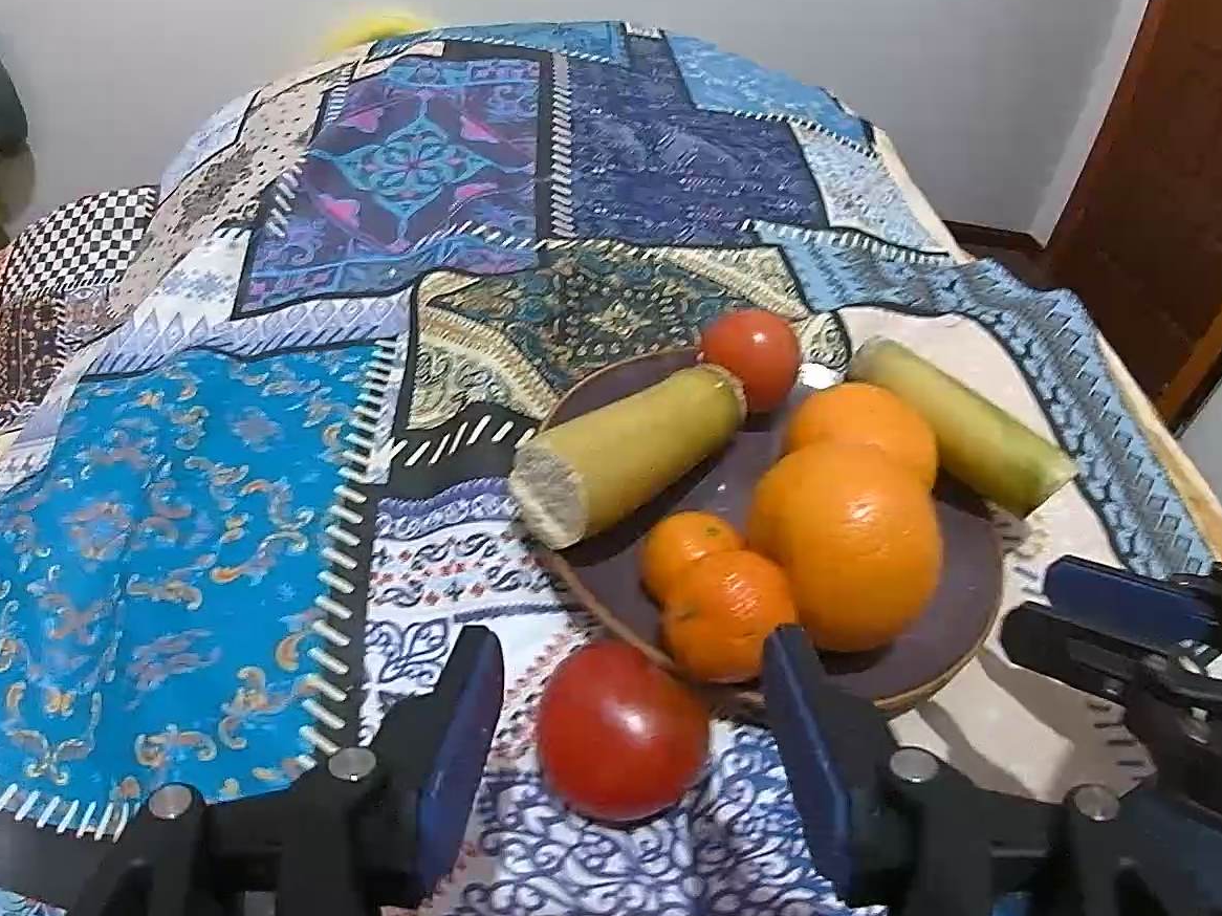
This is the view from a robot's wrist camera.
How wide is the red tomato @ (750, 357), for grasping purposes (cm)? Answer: approx. 4.6 cm
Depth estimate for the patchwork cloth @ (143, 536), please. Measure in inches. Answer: approx. 7.8 in
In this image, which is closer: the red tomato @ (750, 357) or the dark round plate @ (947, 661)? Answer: the dark round plate
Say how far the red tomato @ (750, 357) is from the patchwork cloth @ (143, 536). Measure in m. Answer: approx. 0.267 m
